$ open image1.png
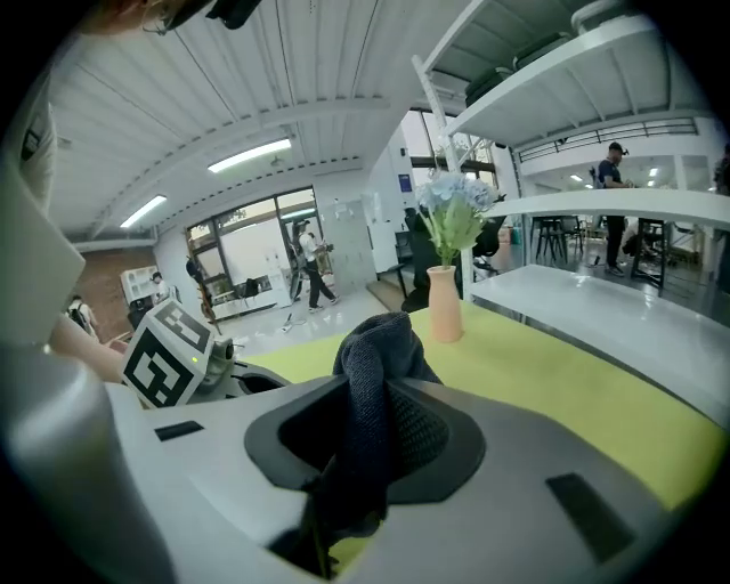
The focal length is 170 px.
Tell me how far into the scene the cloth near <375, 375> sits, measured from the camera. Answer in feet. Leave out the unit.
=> 0.3
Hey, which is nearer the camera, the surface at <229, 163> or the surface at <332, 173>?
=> surface at <229, 163>
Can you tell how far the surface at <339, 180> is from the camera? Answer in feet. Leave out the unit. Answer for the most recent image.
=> 11.4
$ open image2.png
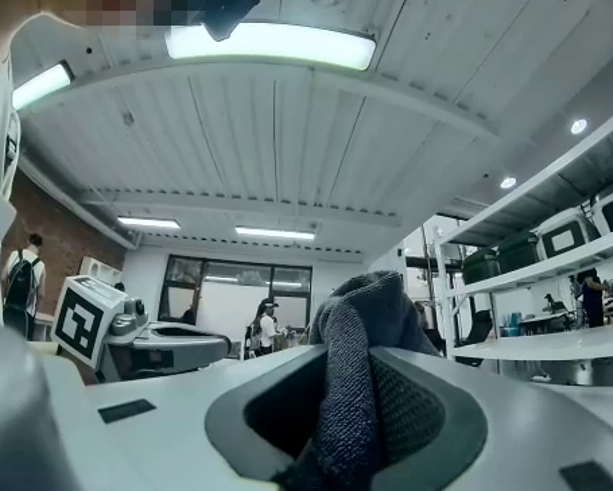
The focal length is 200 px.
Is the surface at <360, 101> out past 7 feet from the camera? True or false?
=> false
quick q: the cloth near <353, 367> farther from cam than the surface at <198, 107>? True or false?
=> false
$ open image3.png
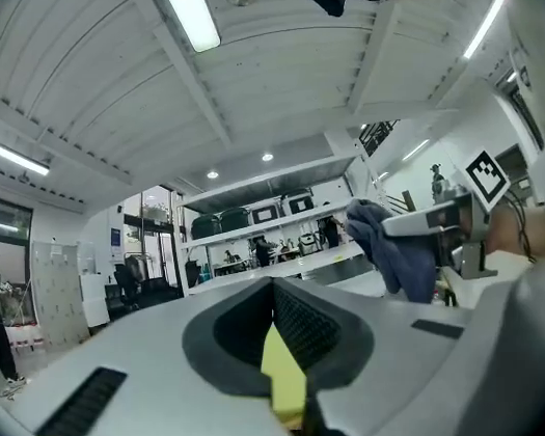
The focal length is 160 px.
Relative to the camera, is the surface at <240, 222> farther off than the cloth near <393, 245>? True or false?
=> true
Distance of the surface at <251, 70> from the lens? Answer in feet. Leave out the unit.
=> 3.9
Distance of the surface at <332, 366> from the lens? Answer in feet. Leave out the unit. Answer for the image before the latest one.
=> 0.3
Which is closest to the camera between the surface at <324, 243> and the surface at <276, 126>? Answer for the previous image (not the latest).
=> surface at <276, 126>
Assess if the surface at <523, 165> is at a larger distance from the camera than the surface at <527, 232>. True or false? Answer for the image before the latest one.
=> true
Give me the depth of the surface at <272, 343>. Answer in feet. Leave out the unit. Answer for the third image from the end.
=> 7.5
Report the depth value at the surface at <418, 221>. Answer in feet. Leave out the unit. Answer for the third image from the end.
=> 5.0
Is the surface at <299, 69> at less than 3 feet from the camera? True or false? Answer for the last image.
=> false
